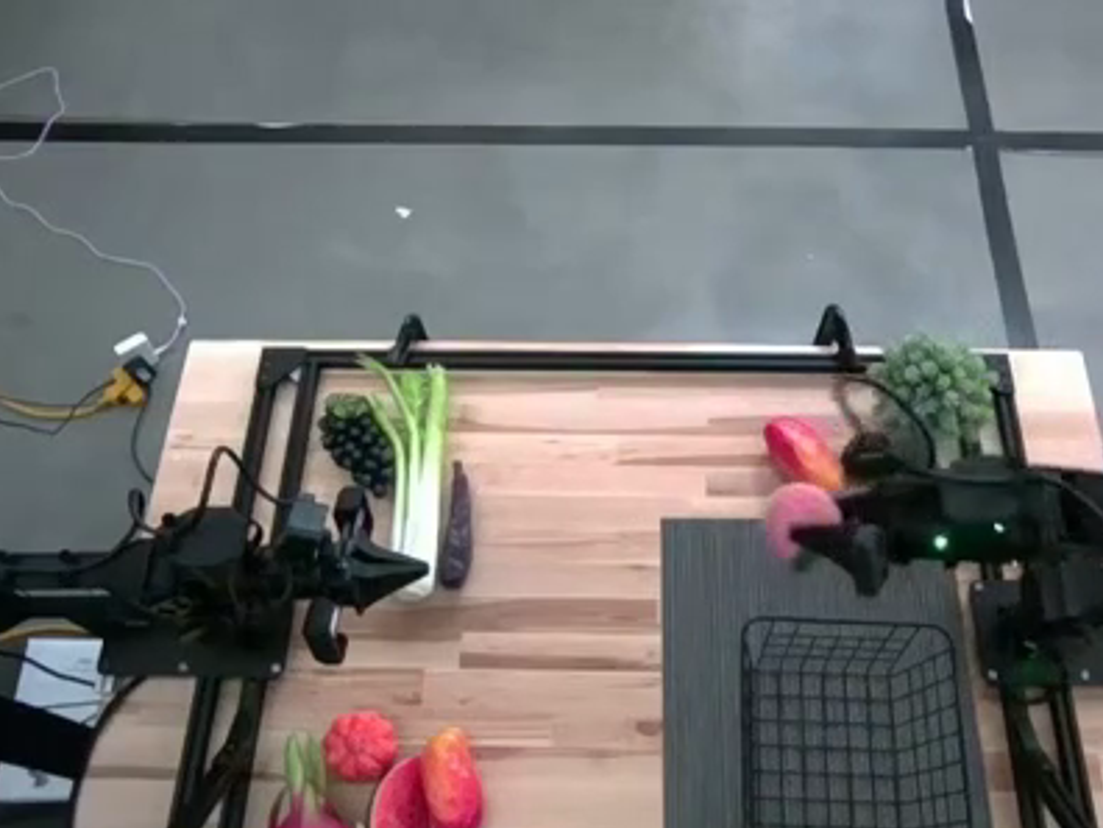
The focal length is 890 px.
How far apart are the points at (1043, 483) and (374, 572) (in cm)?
59.9
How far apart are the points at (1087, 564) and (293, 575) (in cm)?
70.0
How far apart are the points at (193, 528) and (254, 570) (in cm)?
8.1
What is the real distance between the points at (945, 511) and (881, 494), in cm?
9.3
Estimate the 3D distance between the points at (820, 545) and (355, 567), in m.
0.443
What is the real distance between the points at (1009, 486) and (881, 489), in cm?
17.5
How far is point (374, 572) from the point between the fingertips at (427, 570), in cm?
5.1
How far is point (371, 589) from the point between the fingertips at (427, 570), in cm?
5.8
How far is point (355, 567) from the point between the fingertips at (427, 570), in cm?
7.1
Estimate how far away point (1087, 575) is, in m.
0.900
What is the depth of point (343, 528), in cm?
90.3
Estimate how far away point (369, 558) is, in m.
0.882
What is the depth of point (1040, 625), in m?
0.910
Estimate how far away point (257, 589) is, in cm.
85.8
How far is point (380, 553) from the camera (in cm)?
88.5
